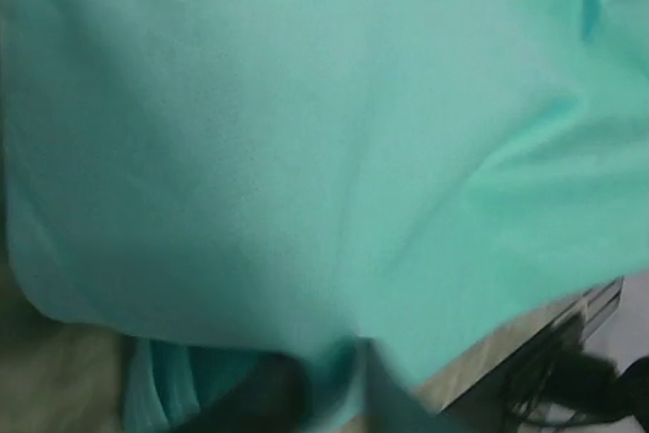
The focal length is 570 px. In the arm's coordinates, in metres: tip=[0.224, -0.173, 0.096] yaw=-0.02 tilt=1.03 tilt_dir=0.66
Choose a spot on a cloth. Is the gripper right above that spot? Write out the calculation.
Cloth: at (299, 143)
Going straight down, the gripper lands at: (309, 340)
Offset right in the picture ≈ 0.031 m
Offset up in the picture ≈ 0.049 m
Picture right, in the arm's axes = (cos(yaw), sin(yaw)) = (cos(-0.02), sin(-0.02)) = (1.000, -0.020)
Picture up, in the arm's axes = (-sin(yaw), cos(yaw)) = (0.020, 1.000)
Move = offset right × picture right + offset up × picture up = 0.031 × (1.000, -0.020) + 0.049 × (0.020, 1.000) = (0.032, 0.048) m
Goal = tip + move = (0.224, -0.173) + (0.032, 0.048) = (0.256, -0.125) m
Distance to move = √(0.032² + 0.048²) = 0.058 m
Lined up (within 0.02 m)? 0.058 ≥ 0.02, so no
